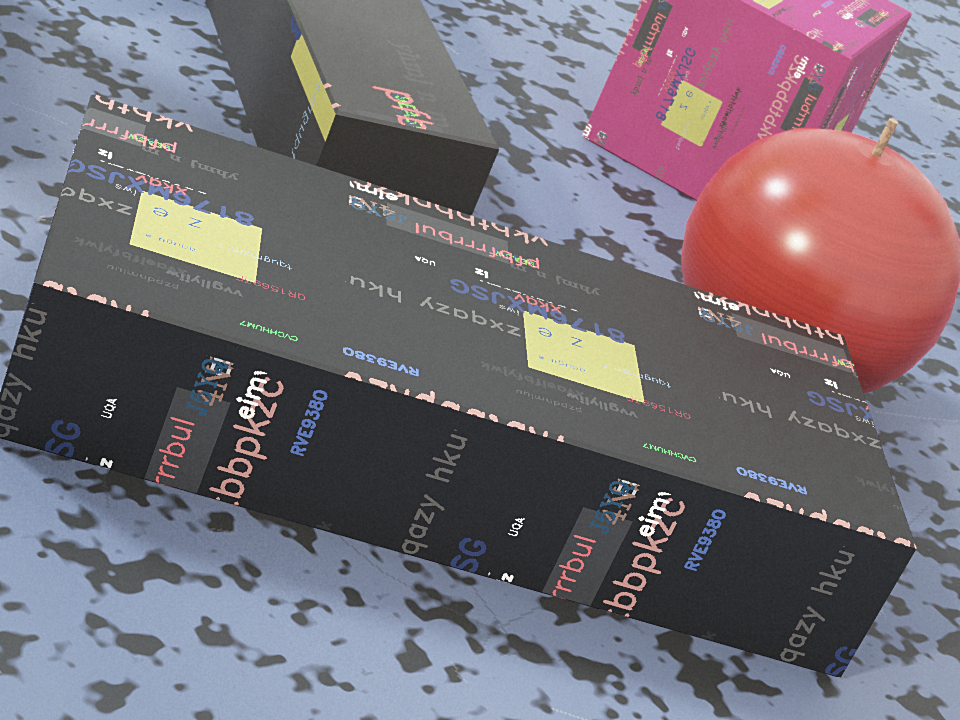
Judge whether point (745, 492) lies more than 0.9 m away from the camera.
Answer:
no
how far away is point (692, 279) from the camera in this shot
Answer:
roughly 0.563 m
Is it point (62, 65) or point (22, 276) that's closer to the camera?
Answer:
point (22, 276)
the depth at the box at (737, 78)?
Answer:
roughly 0.647 m
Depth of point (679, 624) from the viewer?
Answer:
roughly 0.465 m
